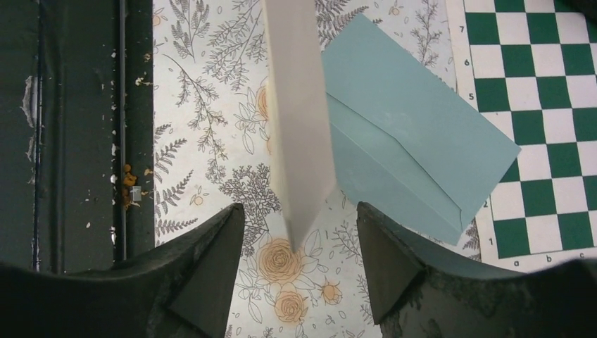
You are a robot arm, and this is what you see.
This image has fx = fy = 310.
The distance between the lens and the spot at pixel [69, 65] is 0.270 meters.
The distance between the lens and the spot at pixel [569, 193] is 0.316 meters.
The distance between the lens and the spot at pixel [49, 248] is 0.251 meters.
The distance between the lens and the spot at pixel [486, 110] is 0.315 meters.
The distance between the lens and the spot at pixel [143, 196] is 0.270 meters.
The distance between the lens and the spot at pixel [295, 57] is 0.140 meters.
